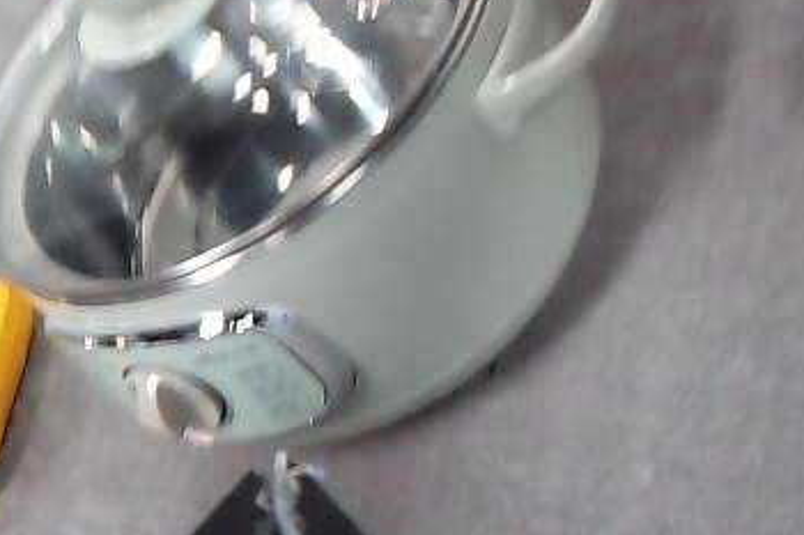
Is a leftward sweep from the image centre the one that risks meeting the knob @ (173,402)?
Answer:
Yes.
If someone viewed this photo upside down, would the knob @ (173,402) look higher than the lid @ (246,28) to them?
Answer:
Yes.
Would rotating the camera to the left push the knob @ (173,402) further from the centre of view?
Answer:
No.
